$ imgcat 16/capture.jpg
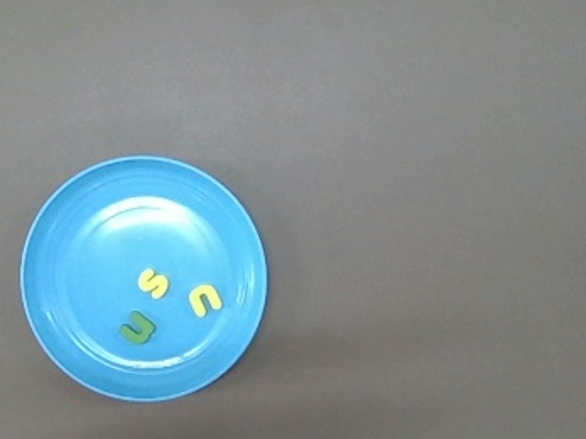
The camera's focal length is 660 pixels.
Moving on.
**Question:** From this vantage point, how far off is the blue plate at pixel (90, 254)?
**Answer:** 0.525 meters

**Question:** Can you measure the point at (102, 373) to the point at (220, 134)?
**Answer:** 0.220 meters

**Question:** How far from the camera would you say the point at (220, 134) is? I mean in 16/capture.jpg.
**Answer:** 0.541 meters

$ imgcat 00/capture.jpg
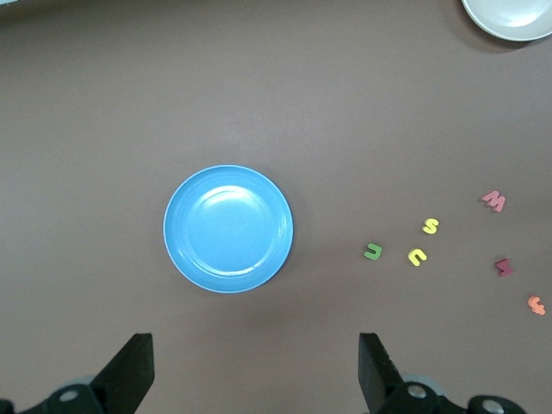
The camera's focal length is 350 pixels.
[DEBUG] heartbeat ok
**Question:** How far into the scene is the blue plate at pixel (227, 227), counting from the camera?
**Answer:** 0.554 meters

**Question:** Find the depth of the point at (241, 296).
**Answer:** 0.566 meters

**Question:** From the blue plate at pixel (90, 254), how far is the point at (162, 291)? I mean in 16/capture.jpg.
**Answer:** 0.068 meters

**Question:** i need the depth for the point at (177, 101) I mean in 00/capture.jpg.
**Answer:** 0.549 meters

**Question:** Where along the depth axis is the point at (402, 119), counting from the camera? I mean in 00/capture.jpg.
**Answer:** 0.551 meters

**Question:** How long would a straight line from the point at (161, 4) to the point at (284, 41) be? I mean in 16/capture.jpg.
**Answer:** 0.104 meters

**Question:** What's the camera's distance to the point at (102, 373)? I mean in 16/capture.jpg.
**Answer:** 0.515 meters

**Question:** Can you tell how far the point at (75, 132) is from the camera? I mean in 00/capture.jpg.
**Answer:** 0.551 meters

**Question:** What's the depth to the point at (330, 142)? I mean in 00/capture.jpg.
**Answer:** 0.552 meters

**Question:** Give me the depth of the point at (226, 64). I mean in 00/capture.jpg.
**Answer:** 0.546 meters

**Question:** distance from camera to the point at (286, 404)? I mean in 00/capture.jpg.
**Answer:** 0.576 meters

